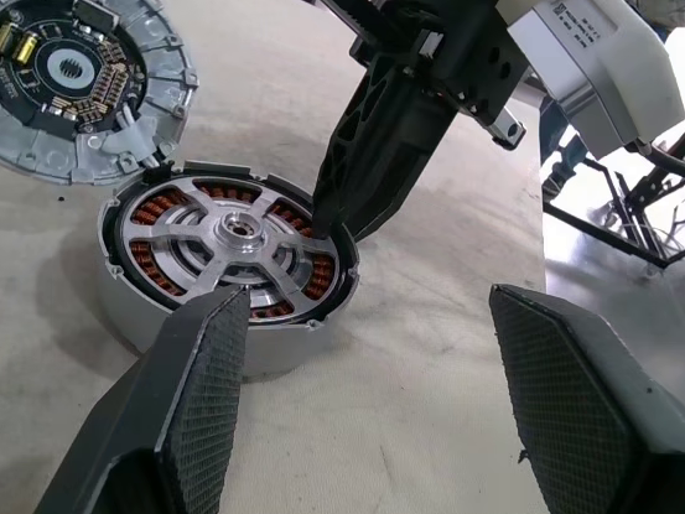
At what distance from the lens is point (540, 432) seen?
82 millimetres

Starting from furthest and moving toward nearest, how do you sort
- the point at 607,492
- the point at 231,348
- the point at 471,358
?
the point at 471,358, the point at 231,348, the point at 607,492

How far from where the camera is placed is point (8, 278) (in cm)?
16.0

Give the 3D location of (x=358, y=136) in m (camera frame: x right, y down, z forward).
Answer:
(0.006, -0.044, 0.180)

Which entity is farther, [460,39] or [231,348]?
[460,39]

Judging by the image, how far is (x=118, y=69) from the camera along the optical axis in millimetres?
165

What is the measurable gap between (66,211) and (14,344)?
0.06 metres

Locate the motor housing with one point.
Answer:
[138, 325]

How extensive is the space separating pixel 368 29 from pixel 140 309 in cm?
11.9

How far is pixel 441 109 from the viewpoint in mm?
186

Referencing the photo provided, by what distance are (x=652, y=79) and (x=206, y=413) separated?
132 mm

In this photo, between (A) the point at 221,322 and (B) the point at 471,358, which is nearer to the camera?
(A) the point at 221,322

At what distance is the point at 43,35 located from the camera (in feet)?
0.49

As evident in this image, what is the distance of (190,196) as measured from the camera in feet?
0.59

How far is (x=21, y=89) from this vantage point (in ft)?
0.50

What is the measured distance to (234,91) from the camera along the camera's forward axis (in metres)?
0.33

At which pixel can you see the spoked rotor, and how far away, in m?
(231,237), 0.170 m

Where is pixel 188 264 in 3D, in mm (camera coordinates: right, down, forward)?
(-52, 3, 164)

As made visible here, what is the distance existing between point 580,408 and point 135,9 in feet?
0.57
